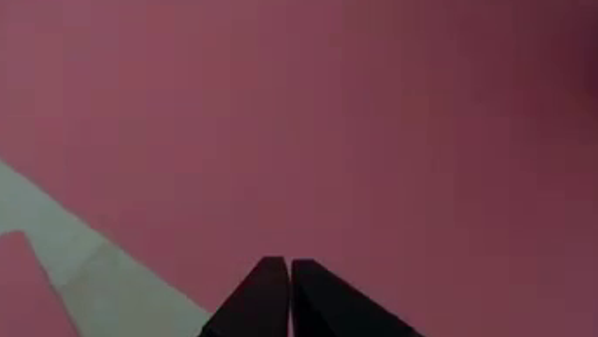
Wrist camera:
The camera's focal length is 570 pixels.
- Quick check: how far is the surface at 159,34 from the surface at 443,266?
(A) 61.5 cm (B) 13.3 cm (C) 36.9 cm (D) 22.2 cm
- B
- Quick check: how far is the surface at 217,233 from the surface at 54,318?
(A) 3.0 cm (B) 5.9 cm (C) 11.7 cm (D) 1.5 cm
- B
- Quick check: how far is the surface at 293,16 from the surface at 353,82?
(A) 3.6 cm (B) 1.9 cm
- A
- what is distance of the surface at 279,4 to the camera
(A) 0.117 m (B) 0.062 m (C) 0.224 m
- C
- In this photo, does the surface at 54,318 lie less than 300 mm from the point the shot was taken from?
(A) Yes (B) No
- A
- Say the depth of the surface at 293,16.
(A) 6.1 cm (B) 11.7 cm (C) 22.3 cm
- C
